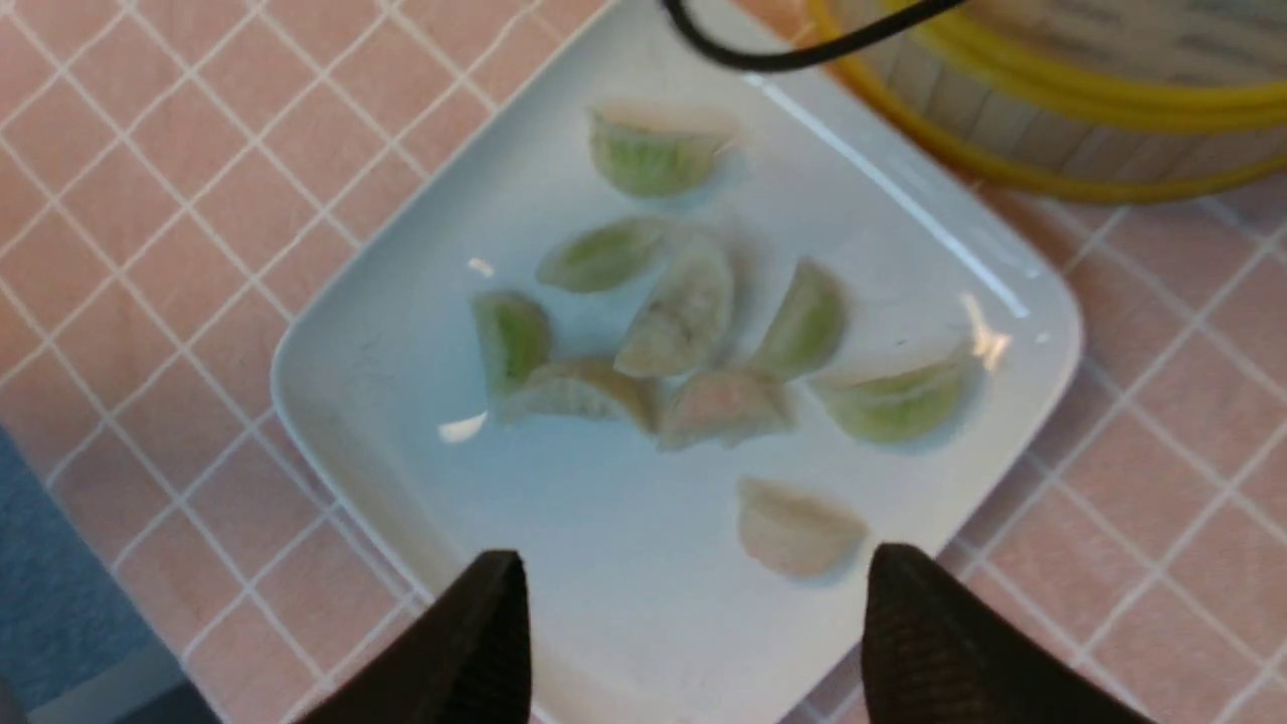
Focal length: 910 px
Is the green dumpling at <511, 323>'s width under 70 mm?
Answer:
yes
Quick one: the green dumpling at <511, 323> or the basket at <1106, 102>, which is farther out from the camera?
Answer:
the green dumpling
